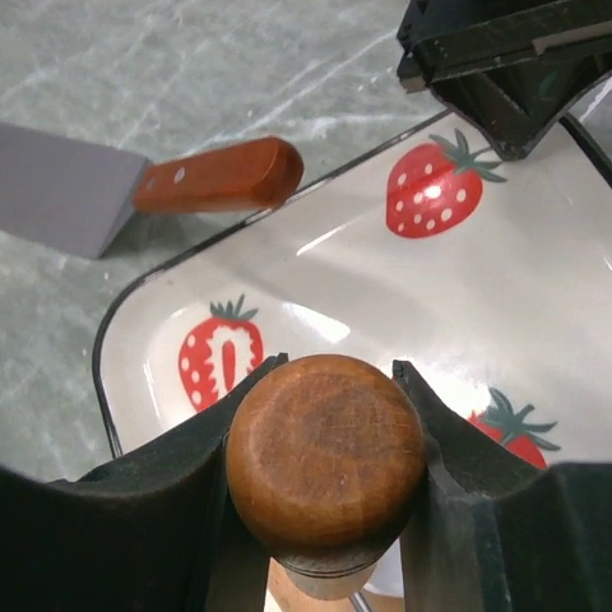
Looking at the wooden knob at pixel 325,443, how wide is it? Reply in plain English. The span of the wooden knob at pixel 325,443 from edge to edge is 31 mm.
Let me check the distance from the wooden knob at pixel 325,443 to the strawberry plate at pixel 483,268. Reply in plain English. The distance separating the wooden knob at pixel 325,443 and the strawberry plate at pixel 483,268 is roughly 191 mm.
If I'm looking through this camera, how far away is the strawberry plate at pixel 483,268? Reply in plain English. The strawberry plate at pixel 483,268 is at a depth of 260 mm.
the depth at the wooden knob at pixel 325,443? Reply in plain English. The camera sees the wooden knob at pixel 325,443 at a depth of 84 mm.
